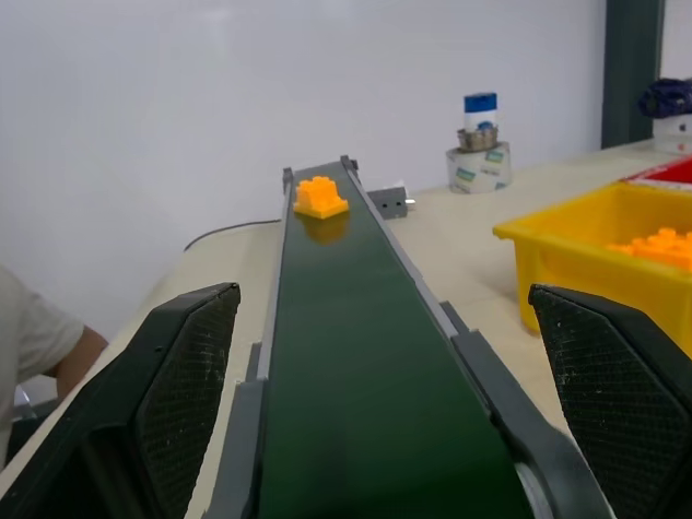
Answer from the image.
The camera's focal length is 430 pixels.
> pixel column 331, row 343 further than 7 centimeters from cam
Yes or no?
Yes
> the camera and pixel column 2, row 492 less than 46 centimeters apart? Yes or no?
Yes
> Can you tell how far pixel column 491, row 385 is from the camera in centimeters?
13.0 centimeters
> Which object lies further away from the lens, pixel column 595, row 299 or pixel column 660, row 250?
Pixel column 660, row 250
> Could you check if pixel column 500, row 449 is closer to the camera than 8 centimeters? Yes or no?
No
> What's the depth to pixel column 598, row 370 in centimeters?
7.7 centimeters
